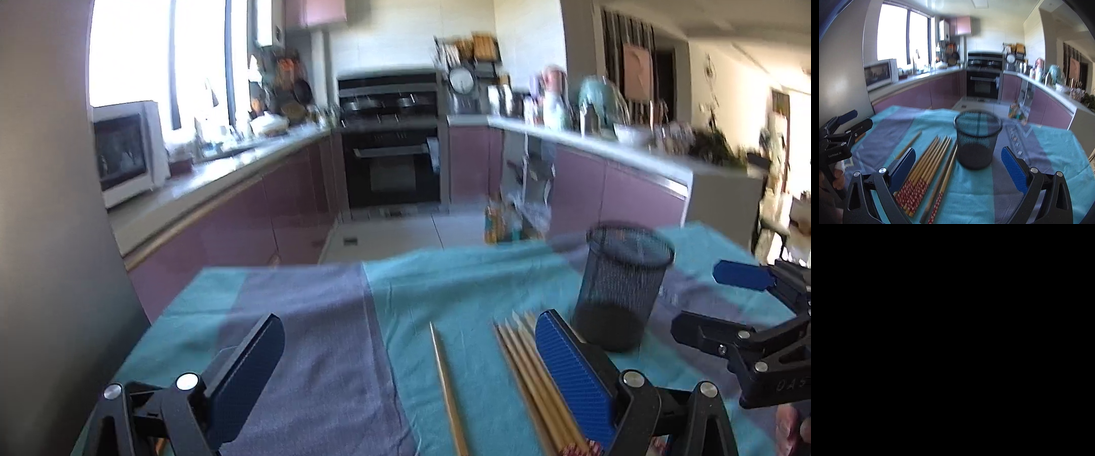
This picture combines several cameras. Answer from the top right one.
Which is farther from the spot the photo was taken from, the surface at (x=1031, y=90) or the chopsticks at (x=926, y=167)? surface at (x=1031, y=90)
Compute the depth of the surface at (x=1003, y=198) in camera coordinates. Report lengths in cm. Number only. 13.3
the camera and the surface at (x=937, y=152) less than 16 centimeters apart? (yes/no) no
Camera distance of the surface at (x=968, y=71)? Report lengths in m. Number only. 2.175
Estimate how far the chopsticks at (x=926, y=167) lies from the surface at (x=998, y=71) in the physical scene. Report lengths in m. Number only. 2.267
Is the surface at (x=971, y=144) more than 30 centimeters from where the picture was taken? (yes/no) no
